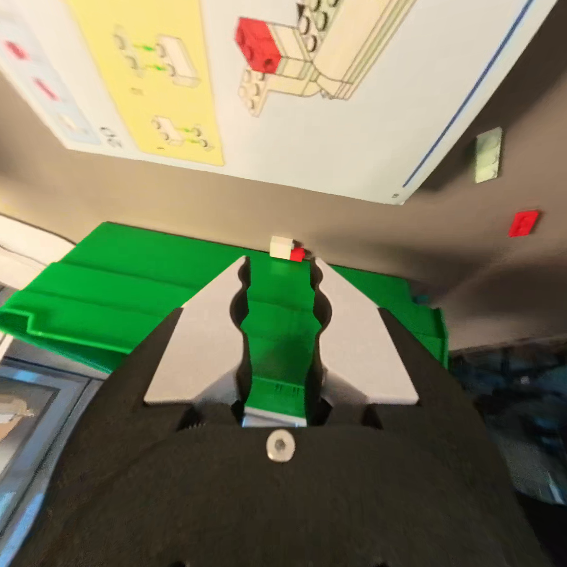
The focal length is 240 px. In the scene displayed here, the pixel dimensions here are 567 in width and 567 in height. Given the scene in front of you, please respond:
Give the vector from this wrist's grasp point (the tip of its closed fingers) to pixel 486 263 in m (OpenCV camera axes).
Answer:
(0.145, 0.001, 0.018)

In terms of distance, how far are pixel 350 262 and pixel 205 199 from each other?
4.75 inches

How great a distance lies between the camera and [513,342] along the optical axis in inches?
76.63

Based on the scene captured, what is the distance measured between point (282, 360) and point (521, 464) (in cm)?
354.7

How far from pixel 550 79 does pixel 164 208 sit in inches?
8.36

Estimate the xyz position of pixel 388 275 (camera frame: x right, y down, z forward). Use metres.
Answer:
(0.088, -0.007, 0.200)

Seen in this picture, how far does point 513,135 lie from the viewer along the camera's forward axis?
0.345ft

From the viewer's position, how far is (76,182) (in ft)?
0.573

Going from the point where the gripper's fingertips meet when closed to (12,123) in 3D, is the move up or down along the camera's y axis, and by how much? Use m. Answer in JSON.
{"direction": "up", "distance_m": 0.082}

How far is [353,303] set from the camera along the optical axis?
3.81 inches

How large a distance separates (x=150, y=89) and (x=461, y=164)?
14.2 cm

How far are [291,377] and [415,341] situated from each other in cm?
7.8

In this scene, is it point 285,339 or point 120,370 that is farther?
point 285,339

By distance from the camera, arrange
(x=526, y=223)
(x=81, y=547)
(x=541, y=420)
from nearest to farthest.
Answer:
1. (x=81, y=547)
2. (x=526, y=223)
3. (x=541, y=420)

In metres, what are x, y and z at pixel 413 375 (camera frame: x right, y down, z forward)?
(0.038, 0.027, 0.069)

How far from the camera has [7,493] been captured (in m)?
1.654

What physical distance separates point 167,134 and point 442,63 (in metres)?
0.102

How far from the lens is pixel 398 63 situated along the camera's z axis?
0.071 meters

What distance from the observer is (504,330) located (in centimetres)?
23.6

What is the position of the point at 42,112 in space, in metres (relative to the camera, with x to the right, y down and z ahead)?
(-0.104, -0.074, 0.103)

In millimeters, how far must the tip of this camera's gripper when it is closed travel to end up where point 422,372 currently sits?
101

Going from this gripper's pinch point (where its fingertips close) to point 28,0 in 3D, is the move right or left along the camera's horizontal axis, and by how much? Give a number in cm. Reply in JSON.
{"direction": "left", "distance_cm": 7.7}

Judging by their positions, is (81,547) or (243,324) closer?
(81,547)

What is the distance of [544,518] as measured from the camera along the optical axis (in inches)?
9.02

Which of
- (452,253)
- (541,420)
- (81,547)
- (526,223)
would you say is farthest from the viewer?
(541,420)

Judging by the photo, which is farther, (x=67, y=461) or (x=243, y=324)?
(x=243, y=324)

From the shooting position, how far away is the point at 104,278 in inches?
6.56
